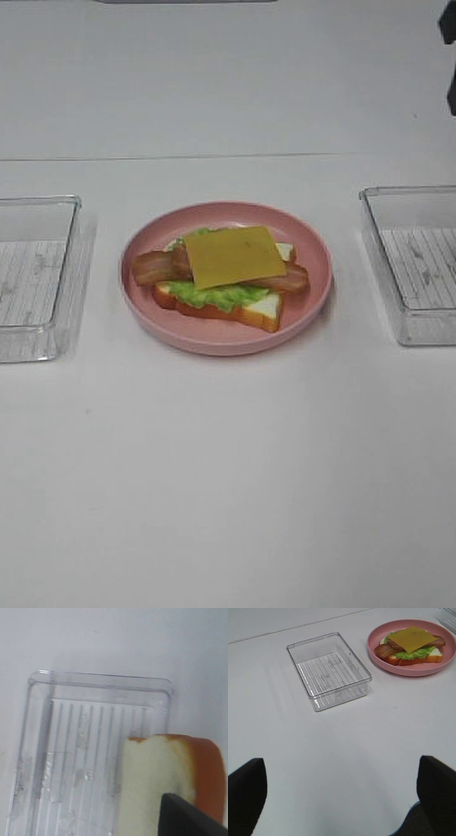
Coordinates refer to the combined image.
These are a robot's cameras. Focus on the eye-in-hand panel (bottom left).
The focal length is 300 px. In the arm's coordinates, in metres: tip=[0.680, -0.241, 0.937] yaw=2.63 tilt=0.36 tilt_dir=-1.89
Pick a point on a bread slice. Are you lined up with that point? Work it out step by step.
Bread slice: at (148, 788)
Where the gripper would land: (78, 768)
Error right in the picture ≈ 0.055 m
Error up in the picture ≈ -0.007 m
Picture right, in the arm's axes = (cos(yaw), sin(yaw)) = (cos(2.63), sin(2.63)) = (-0.872, 0.490)
Picture up, in the arm's axes = (-sin(yaw), cos(yaw)) = (-0.490, -0.872)
Move = error right * picture right + error up * picture up = 0.055 * (-0.872, 0.490) + (-0.007) * (-0.490, -0.872) = (-0.045, 0.033) m
New position = tip + move = (0.680, -0.241) + (-0.045, 0.033) = (0.635, -0.208) m
Distance to move = sqrt((-0.045)^2 + 0.033^2) = 0.056 m
Lined up (within 0.02 m)? 0.056 >= 0.02, so no
